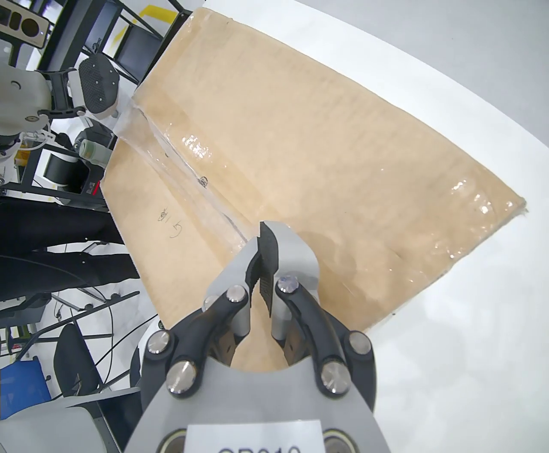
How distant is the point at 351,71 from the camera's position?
0.120 metres

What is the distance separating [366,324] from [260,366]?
0.076 m

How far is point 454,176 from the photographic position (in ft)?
0.309

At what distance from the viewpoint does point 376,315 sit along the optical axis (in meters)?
0.105

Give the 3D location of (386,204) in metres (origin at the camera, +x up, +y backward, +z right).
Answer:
(0.010, -0.108, 0.063)

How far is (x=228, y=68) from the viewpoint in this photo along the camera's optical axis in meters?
0.167

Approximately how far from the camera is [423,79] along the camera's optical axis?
0.321 ft

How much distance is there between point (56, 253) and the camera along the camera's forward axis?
70.5cm

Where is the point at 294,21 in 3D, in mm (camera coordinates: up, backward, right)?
(147, -140, 19)

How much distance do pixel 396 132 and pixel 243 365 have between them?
0.569 ft

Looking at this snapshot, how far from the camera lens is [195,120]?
0.175 meters

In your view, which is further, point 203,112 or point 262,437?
point 203,112

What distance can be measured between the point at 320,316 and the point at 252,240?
5.7cm

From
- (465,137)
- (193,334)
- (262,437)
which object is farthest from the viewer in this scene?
(465,137)

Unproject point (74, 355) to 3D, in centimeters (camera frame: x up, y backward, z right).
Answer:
(-56.7, -83.9, -83.7)

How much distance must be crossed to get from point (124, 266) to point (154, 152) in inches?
36.40

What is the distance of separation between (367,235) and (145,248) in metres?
0.197

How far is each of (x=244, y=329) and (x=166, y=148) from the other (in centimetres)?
17.8

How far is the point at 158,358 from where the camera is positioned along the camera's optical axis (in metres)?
0.061

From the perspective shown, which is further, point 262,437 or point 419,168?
point 419,168

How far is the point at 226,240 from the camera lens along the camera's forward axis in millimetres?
157

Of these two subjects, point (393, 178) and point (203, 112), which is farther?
point (203, 112)

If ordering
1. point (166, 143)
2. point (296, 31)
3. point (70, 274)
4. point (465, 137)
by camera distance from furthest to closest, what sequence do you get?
point (70, 274)
point (166, 143)
point (296, 31)
point (465, 137)
